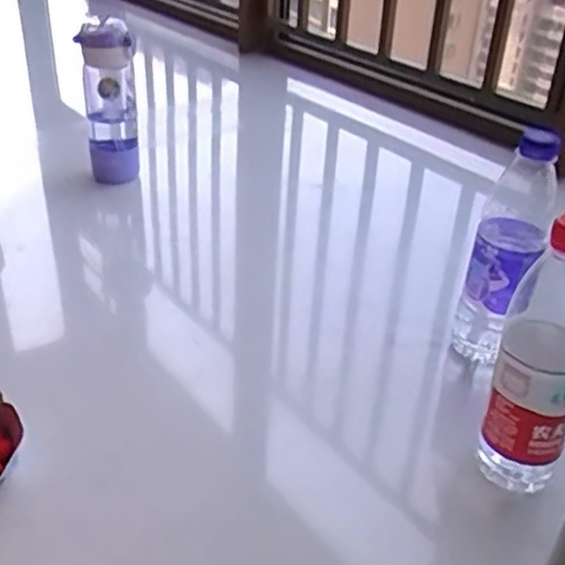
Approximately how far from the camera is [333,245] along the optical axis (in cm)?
164.0

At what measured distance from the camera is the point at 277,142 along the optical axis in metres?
1.635

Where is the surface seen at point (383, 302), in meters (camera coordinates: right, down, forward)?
(0.224, 0.044, 1.555)

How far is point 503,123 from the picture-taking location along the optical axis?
108.4 cm

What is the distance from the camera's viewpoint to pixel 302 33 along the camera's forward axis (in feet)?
4.698

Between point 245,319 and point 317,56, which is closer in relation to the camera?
point 317,56

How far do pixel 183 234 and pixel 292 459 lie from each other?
29.88 inches

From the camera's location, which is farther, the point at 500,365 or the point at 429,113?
the point at 429,113

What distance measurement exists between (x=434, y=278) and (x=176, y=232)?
3.382ft

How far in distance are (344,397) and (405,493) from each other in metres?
0.275

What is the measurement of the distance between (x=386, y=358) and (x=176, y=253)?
0.867m

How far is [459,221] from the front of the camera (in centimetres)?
122.3

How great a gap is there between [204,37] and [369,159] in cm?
59.0

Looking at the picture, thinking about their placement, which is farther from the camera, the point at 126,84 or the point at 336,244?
the point at 336,244

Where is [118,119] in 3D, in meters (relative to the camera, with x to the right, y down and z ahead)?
(-0.217, -0.216, 0.929)

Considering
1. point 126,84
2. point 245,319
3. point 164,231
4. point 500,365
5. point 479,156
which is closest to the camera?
point 500,365

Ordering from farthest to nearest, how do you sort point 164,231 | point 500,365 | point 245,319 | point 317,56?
point 164,231, point 245,319, point 317,56, point 500,365

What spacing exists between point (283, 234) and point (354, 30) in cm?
58.4

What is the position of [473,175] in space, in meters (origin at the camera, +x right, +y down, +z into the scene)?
(0.321, -0.179, 1.186)

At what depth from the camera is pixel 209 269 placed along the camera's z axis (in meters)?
2.082

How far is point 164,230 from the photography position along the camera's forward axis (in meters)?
2.220

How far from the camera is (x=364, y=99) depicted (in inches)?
52.62

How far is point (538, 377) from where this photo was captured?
0.501 m
